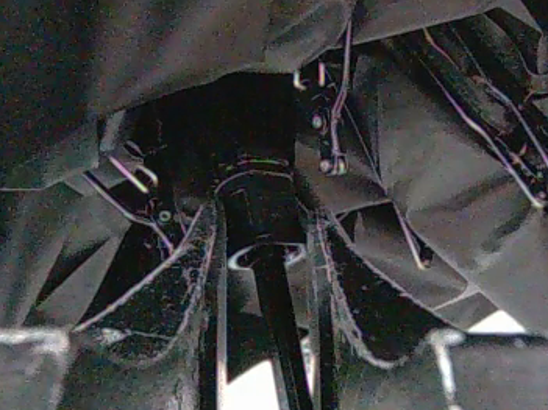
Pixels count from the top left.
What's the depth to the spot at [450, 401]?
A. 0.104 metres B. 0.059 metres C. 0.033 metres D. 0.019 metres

C

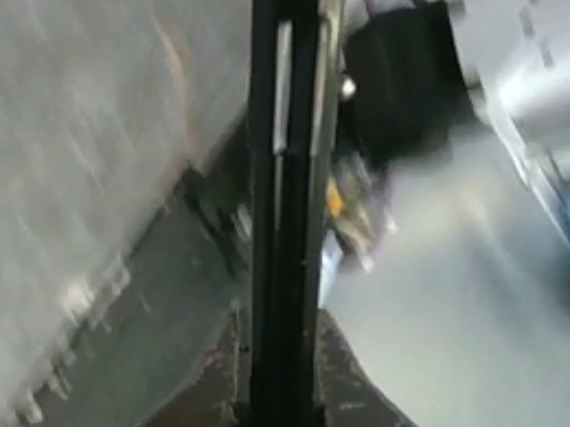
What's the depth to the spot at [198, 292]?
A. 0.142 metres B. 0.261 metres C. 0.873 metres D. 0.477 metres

D

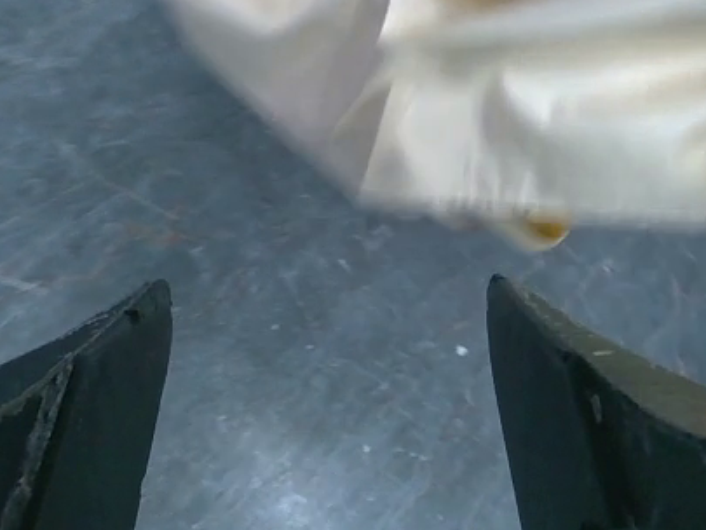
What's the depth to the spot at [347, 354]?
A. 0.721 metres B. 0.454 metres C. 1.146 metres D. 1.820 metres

B

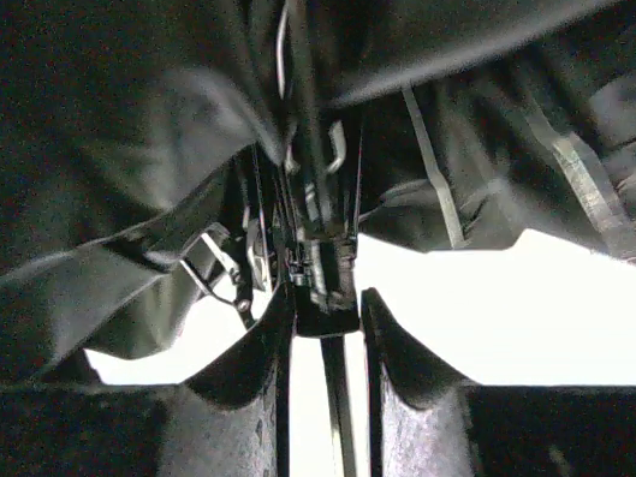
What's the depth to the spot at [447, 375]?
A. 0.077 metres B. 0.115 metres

A

